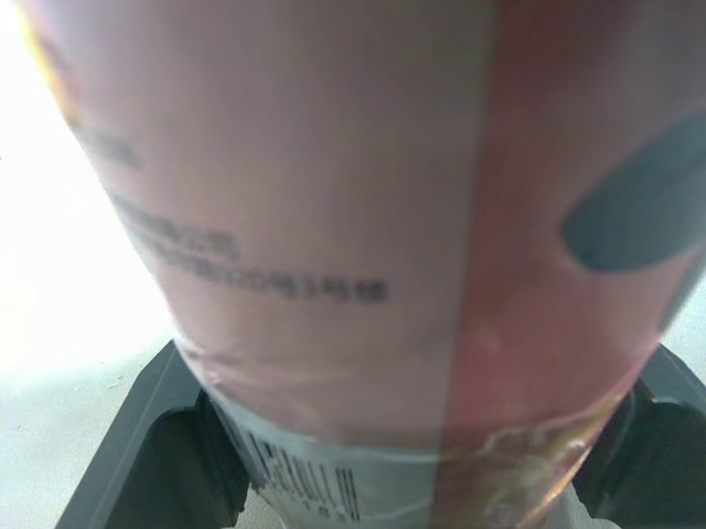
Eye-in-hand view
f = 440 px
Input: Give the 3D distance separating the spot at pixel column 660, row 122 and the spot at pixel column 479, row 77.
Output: about 20 mm
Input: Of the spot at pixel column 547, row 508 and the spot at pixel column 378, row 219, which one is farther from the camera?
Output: the spot at pixel column 547, row 508
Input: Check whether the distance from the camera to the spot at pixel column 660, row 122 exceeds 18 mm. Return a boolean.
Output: true
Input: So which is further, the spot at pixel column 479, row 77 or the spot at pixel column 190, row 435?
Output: the spot at pixel column 190, row 435
